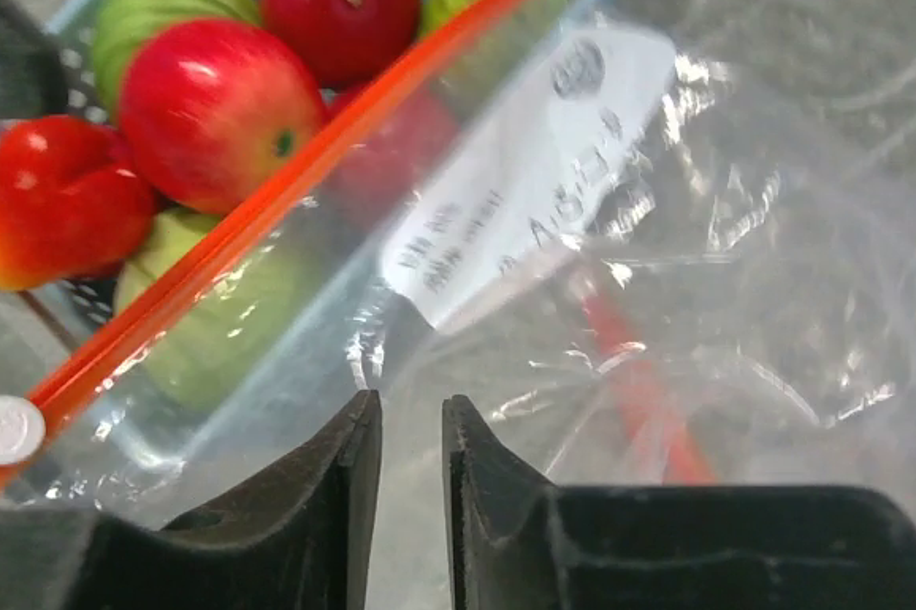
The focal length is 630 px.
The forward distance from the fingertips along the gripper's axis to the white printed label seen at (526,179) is 11 centimetres.
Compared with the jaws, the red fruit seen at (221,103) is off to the left.
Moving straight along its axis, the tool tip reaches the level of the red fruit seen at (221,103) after 12 centimetres.
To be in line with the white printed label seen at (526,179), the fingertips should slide 4 centimetres right.
